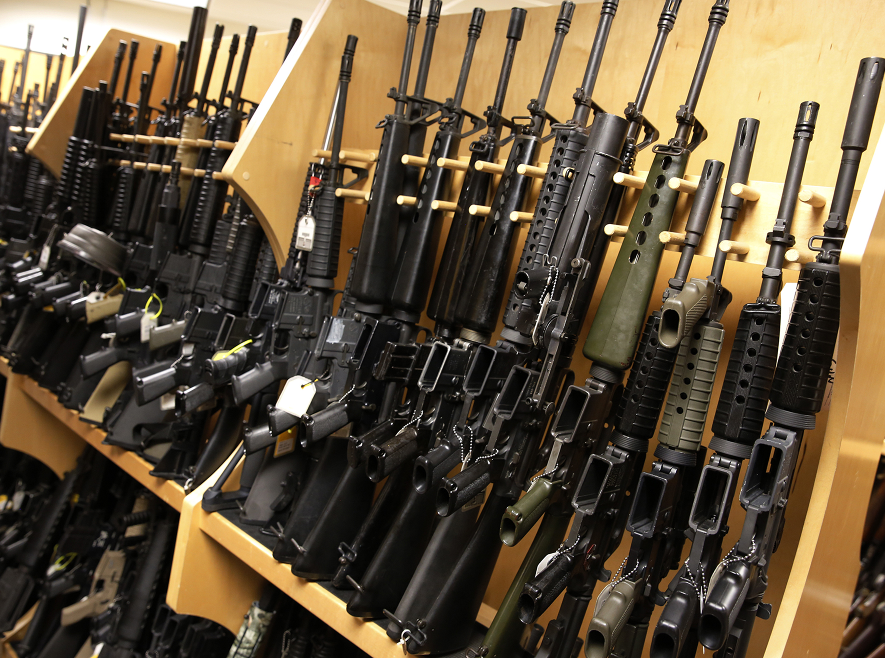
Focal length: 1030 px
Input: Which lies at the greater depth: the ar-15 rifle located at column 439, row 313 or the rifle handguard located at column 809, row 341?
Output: The ar-15 rifle
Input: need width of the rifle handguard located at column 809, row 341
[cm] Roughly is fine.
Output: 6 centimetres
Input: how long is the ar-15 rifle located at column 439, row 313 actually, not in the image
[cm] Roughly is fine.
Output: 93 centimetres
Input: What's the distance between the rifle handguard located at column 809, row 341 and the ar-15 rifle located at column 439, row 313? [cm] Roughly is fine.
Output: 62 centimetres
